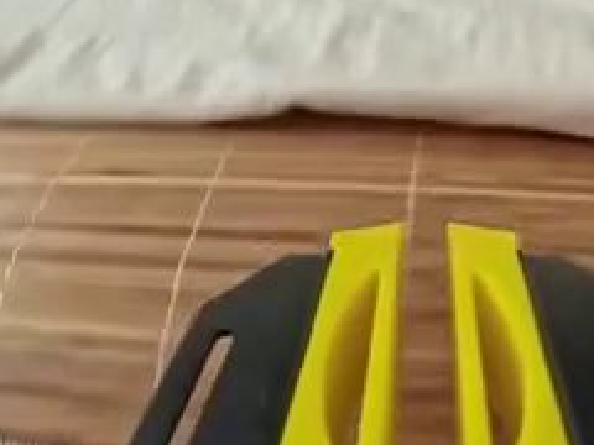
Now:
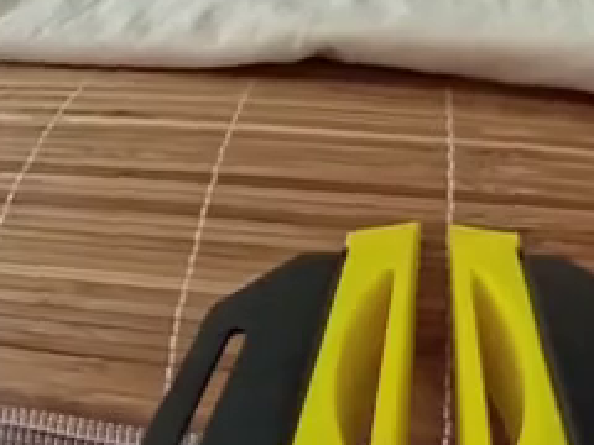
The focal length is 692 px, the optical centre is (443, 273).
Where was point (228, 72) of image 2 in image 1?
[217, 126]
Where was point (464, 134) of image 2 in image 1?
[428, 182]
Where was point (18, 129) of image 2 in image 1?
[27, 188]
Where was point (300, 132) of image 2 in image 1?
[275, 187]
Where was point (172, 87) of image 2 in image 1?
[165, 143]
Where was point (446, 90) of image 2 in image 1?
[417, 135]
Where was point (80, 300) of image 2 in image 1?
[82, 354]
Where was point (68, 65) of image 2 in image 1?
[72, 123]
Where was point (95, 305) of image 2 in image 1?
[94, 359]
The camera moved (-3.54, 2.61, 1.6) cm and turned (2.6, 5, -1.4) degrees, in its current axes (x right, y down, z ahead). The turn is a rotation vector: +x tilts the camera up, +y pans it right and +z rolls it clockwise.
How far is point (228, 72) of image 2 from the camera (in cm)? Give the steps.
Same point in image 1: (217, 126)
Lens distortion: too large to triangulate
Depth by eye ≈ 25.5 cm
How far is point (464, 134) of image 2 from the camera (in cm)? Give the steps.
Same point in image 1: (428, 182)
Lens distortion: small
With the camera's turn undone = (428, 182) rotated by (-2.6, -5, 1.4) degrees = (369, 212)
Disparity in x = 369 - 464 = -95 px
Pixels from centre = 369 - 443 = -74 px
Depth = (focal length × move right - pixels from centre × move ahead) / disparity = (692 × (-3.54) - (-74) × 1.6) / (-95) = (-2449.68 - (-118.4)) / (-95) = -2331.28 / (-95) = 24.5 cm
